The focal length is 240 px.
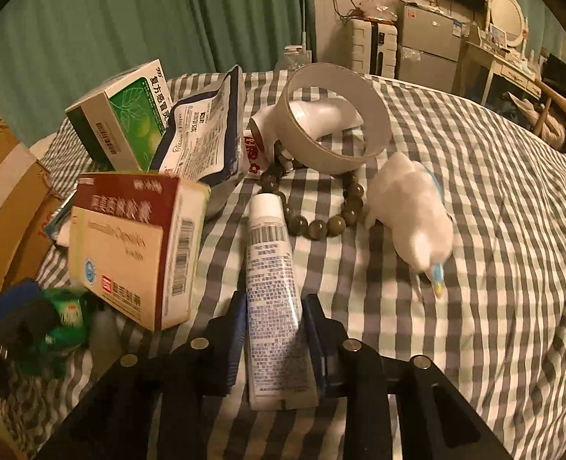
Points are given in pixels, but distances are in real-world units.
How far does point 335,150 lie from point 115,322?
211mm

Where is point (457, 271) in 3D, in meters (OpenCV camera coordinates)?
(0.113, 0.026, 0.122)

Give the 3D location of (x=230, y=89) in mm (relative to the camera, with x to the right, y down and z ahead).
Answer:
(-38, -105, 152)

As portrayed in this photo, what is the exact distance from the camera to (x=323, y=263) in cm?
13.6

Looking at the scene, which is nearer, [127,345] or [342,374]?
[342,374]

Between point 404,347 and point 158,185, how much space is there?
147 mm

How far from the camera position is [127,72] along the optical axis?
0.148 metres

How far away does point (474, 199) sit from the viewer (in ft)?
0.483

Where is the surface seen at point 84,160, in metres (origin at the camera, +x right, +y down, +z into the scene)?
(-0.282, -0.103, 0.240)

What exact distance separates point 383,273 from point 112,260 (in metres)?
0.152

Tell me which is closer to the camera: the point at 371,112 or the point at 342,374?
the point at 342,374

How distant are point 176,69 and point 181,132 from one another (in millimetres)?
1703

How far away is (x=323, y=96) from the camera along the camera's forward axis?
22.4 centimetres

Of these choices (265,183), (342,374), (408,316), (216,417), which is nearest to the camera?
(342,374)

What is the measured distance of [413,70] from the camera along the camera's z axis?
1.035 meters

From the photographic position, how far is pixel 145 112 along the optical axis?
16.8 cm

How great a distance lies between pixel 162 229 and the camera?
9.3 centimetres

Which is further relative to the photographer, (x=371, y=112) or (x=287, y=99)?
(x=371, y=112)

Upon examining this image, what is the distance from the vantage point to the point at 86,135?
0.154 meters

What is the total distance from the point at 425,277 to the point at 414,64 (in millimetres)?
1514

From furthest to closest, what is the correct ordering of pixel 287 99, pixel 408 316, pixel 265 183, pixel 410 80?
pixel 410 80
pixel 265 183
pixel 287 99
pixel 408 316

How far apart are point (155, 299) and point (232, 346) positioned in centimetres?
4.4

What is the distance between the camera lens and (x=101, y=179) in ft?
0.353
